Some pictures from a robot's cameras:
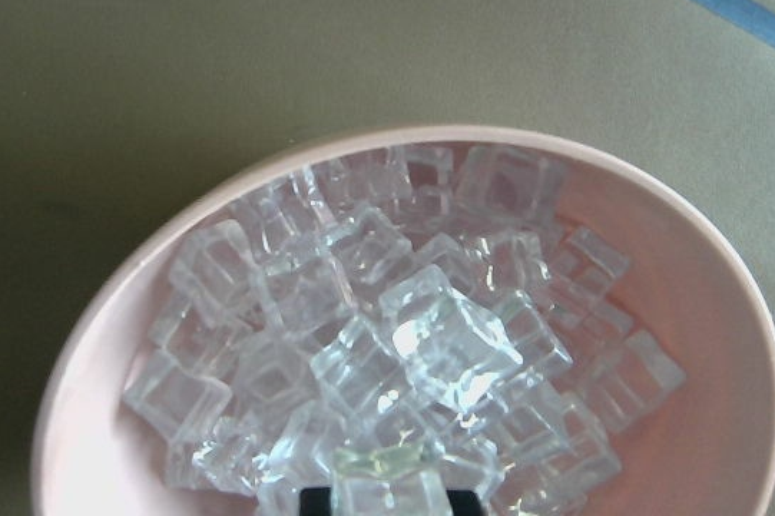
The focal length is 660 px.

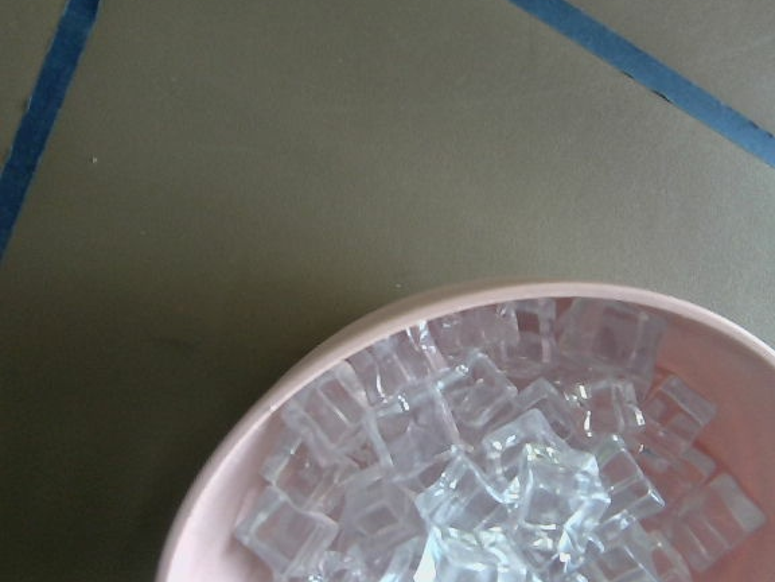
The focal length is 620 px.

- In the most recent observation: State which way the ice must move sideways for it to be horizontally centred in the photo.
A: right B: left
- B
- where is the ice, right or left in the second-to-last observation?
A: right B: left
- B
